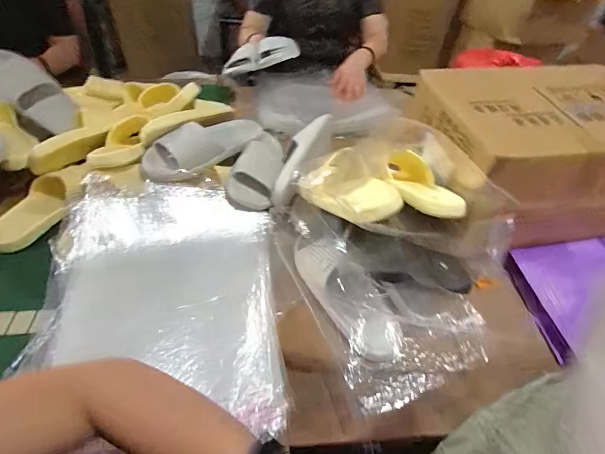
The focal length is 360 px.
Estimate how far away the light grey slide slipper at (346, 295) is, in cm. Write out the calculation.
Opposite edges: (302, 237), (391, 359)
Physical span across the view ≈ 24.5 cm
Span in pixels = √((391 − 302)² + (359 − 237)²) = 151 px
Distance from the camera = focal length × physical span ÷ span in pixels = 360 × 24.5 ÷ 151 = 58.4 cm
